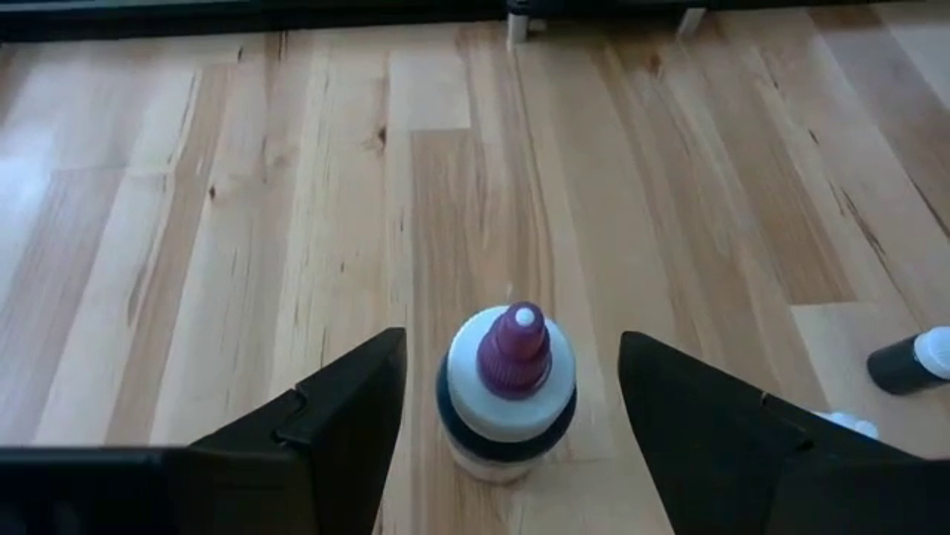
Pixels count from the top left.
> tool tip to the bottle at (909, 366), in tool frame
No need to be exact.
right by 15 cm, down by 4 cm, forward by 6 cm
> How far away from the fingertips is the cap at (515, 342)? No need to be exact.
2 cm
